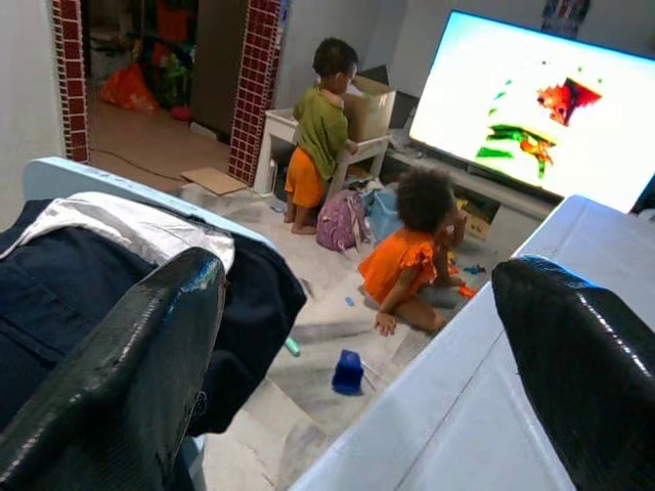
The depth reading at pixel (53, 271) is 350 mm.
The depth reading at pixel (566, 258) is 414 mm.
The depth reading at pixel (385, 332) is 1316 mm.
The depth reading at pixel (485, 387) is 221 mm.
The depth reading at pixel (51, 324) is 313 mm.
